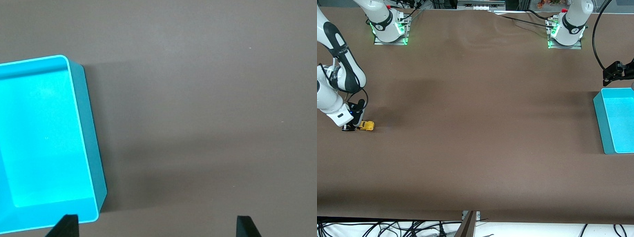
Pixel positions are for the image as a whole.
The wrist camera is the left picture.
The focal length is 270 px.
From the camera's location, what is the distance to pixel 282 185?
58.6 cm

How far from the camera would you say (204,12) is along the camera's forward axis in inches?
21.63

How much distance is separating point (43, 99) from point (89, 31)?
179 mm

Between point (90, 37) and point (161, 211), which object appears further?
point (161, 211)

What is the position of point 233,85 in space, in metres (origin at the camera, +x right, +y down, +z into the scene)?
(0.162, -0.070, 0.565)

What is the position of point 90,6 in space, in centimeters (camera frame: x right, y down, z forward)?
(-14.2, -23.4, 56.5)

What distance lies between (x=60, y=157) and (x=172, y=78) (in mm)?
308

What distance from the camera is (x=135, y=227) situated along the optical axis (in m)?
0.625

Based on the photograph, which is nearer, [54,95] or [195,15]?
[195,15]

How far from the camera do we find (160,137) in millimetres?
592

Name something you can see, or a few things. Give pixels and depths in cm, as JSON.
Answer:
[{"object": "bin", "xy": [91, 151], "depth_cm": 54.7}]

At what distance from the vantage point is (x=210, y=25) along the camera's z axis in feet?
1.811

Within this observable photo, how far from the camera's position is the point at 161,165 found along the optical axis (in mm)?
600

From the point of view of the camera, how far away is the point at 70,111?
60.0cm

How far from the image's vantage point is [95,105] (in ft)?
1.945

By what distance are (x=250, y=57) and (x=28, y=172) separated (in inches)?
21.90

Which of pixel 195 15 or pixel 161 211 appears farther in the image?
pixel 161 211

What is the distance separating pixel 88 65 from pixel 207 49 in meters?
0.255
